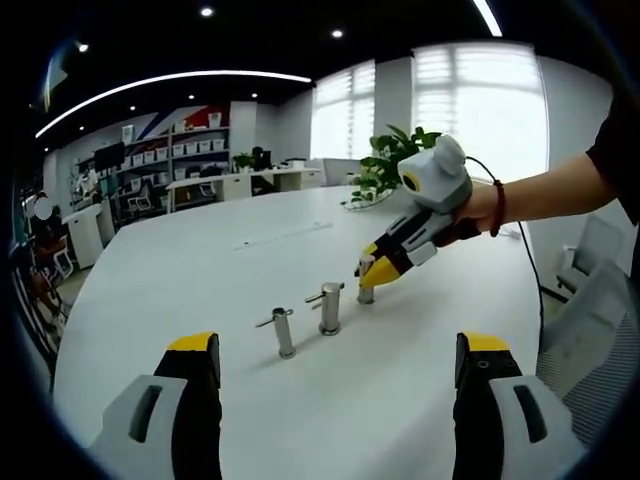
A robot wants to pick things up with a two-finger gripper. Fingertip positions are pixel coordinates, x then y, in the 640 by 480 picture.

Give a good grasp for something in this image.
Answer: [[307, 324], [349, 297]]

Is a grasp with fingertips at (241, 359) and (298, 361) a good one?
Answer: No

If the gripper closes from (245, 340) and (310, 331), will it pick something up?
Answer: Yes

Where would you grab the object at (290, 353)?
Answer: [[247, 339], [307, 330]]

